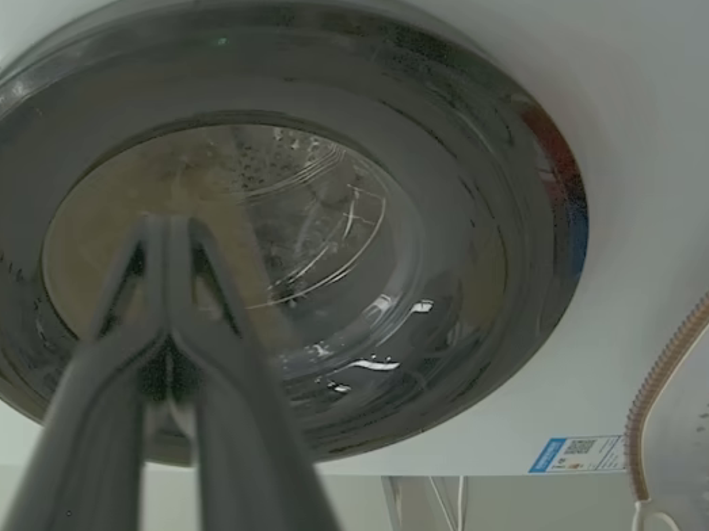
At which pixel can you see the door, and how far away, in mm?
[517,179], 459 mm

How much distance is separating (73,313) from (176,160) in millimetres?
170

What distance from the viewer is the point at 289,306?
63.1 cm

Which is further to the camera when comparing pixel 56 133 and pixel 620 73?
pixel 620 73

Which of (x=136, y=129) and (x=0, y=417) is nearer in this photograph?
(x=136, y=129)

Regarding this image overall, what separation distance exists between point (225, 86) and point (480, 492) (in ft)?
3.586

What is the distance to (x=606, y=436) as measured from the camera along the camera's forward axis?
30.80 inches

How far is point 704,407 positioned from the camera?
62.9 centimetres

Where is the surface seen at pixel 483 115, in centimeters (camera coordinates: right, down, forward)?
(7.3, -8.9, 42.0)

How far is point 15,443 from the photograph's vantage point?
647 mm

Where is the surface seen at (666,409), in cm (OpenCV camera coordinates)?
(23.9, 11.2, 62.8)

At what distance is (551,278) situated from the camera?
529mm

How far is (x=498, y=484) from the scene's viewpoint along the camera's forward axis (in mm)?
1237

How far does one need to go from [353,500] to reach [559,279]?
3.558 feet

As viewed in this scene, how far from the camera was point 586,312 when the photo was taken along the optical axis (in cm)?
63.7

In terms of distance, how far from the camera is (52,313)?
20.35 inches

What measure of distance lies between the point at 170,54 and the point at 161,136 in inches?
3.08
